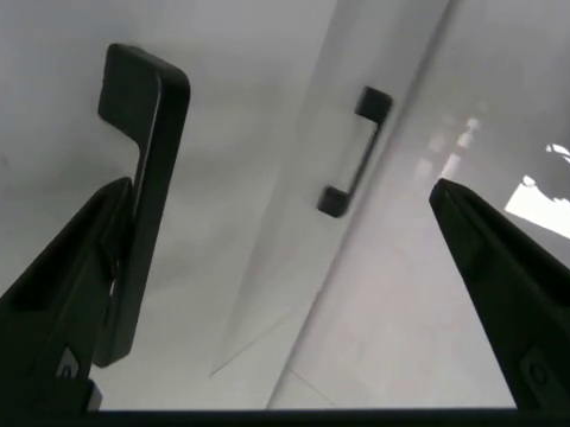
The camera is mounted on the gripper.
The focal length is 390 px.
### What is the depth value of the surface at (556, 42), in mm? Number only.
371

### camera to the surface at (520, 119) distance pls
(in mm) Number only.
395

### how far is the surface at (556, 42) from the surface at (520, 119) in real life
(in mm) Number only.
70

### Is the surface at (498, 191) in excess of 560 mm from the lens? Return a boolean.
False

### What's the spatial distance between the surface at (501, 158) and the surface at (474, 88), in mm? Number only.
76

### Camera-to-surface at (501, 158) range, in mm? Number only.
409

